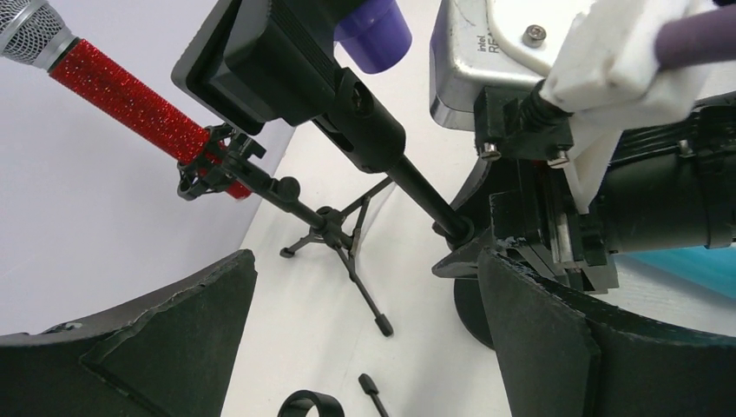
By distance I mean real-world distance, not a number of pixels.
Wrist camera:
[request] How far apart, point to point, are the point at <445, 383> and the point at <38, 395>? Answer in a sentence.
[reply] The estimated distance from the point at <38, 395> to the point at <445, 383> is 32 cm.
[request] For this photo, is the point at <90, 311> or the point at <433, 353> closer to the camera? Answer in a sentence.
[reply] From the camera's viewpoint, the closer of the point at <90, 311> and the point at <433, 353> is the point at <433, 353>.
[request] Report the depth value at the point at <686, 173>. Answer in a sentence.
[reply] Judging by eye, the point at <686, 173> is 13 cm from the camera.
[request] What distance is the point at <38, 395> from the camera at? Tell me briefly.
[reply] The point at <38, 395> sits 5 cm from the camera.
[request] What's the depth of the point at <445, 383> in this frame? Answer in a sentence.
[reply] From where the picture was taken, the point at <445, 383> is about 33 cm away.
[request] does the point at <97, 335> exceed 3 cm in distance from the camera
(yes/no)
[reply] yes
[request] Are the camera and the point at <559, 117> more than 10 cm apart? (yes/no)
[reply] no
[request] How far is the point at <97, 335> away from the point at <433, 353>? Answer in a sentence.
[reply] The estimated distance from the point at <433, 353> to the point at <97, 335> is 32 cm.
